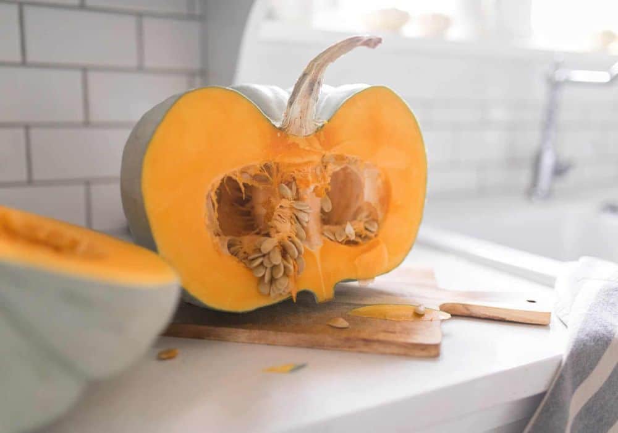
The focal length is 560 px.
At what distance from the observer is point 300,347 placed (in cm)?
46

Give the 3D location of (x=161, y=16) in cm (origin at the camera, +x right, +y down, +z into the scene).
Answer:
(-20, -27, 76)

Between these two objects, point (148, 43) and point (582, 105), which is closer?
point (148, 43)

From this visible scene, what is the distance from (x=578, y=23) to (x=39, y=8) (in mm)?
1211

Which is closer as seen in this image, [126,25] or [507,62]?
[126,25]

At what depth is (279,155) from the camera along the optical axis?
1.66 feet

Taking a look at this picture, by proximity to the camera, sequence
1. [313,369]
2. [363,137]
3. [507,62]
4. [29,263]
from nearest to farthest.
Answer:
[29,263] → [313,369] → [363,137] → [507,62]

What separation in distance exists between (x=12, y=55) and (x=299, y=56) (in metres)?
0.41

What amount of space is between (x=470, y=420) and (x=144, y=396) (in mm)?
242

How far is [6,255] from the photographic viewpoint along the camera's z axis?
288mm

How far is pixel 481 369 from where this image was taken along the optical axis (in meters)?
0.42

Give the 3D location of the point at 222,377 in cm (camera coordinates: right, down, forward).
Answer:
(-6, 12, 41)

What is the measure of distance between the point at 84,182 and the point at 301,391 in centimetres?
49

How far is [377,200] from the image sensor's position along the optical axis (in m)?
0.57

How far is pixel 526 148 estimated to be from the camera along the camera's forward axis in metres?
1.25

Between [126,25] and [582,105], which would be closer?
[126,25]

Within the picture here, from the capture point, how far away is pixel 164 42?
76cm

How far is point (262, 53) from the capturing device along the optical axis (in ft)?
2.80

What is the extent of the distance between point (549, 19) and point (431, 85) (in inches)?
18.6

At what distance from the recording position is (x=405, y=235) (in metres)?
0.56

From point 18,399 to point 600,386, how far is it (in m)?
0.41

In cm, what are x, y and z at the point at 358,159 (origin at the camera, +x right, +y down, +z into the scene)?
(5, -5, 54)

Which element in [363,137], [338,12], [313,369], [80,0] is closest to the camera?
[313,369]
